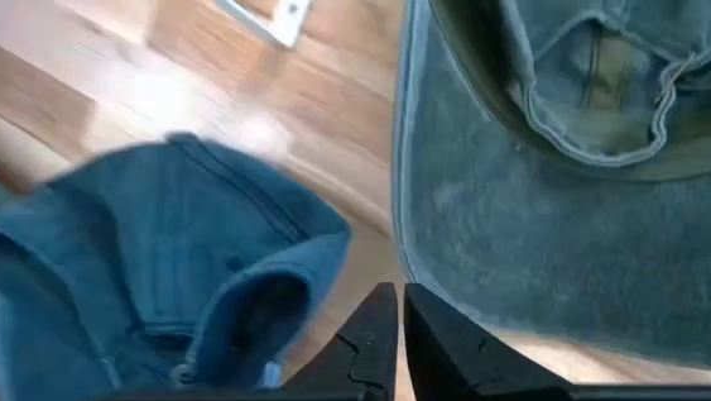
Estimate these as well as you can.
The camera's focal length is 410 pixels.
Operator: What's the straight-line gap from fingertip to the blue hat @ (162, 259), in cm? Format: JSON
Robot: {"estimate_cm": 16.5}
